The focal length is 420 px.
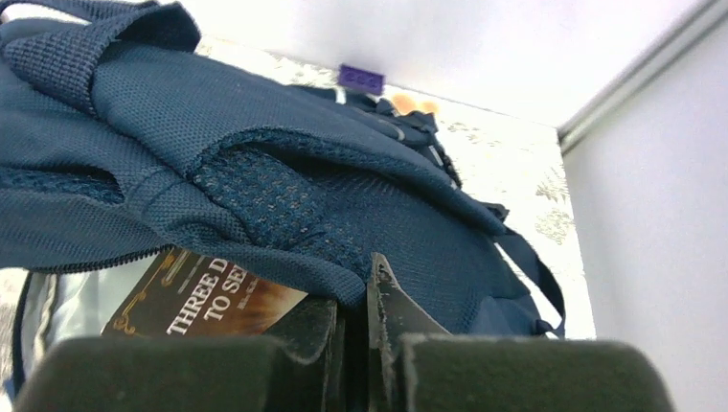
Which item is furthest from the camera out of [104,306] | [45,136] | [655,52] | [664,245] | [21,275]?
[655,52]

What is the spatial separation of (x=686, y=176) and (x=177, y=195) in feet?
1.780

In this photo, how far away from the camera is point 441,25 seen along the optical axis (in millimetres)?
510

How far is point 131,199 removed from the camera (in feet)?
0.296

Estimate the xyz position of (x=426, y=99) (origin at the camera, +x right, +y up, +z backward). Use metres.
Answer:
(0.090, 0.155, -0.603)

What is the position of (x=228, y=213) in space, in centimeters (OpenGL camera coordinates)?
(-3.1, -0.2, -9.5)

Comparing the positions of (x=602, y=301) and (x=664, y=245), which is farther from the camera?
(x=602, y=301)

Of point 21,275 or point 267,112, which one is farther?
point 21,275

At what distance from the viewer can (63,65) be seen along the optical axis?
0.329ft

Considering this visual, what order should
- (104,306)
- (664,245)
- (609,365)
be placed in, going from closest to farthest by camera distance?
(609,365)
(104,306)
(664,245)

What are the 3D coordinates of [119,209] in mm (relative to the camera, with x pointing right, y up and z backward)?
(-58, -1, -97)

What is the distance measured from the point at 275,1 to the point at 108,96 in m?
0.460

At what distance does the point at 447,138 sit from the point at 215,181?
0.515 metres

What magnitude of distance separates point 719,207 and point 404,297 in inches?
18.60

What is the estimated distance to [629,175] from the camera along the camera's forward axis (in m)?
0.534

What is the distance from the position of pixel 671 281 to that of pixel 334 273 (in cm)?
49.3

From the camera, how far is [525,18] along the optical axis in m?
0.493

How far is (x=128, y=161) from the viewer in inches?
3.70

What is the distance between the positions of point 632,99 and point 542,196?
17.1 centimetres

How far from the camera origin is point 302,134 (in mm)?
118

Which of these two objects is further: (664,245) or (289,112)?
(664,245)

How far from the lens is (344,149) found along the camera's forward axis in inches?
5.31

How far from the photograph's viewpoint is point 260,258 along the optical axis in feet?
0.317
